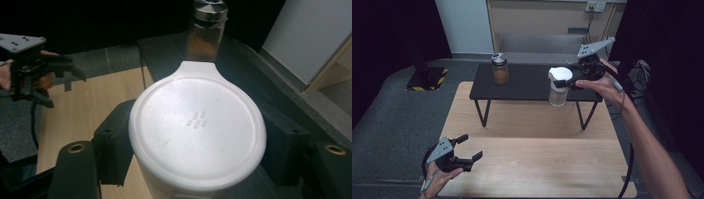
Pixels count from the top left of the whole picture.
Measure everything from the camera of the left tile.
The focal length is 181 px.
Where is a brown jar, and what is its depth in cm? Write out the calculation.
Pixel: (205, 31)
Edges: (190, 28), (223, 33)
Apparent size = √((223 - 190)² + (33 - 28)²) = 33 px
Real size ≈ 4.1 cm
Distance from the camera = focal length × real size / apparent size = 181 × 4.1 / 33 = 22.5 cm
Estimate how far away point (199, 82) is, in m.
0.104
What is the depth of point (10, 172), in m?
0.499
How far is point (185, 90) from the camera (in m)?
0.096
